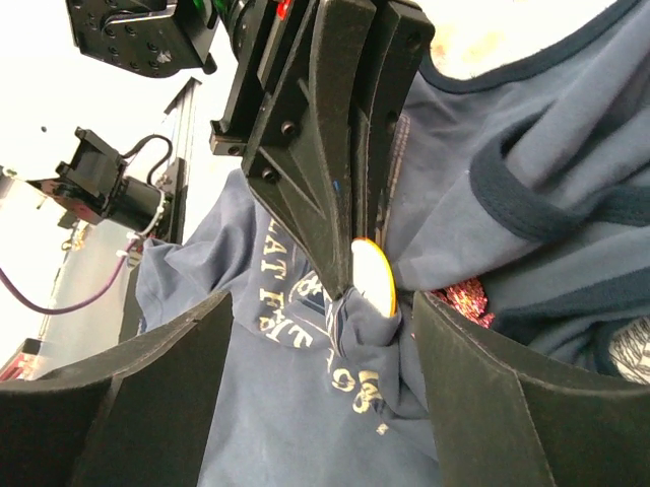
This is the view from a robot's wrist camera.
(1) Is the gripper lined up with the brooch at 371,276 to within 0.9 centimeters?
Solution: No
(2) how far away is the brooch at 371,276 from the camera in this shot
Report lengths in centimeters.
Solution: 16.4 centimeters
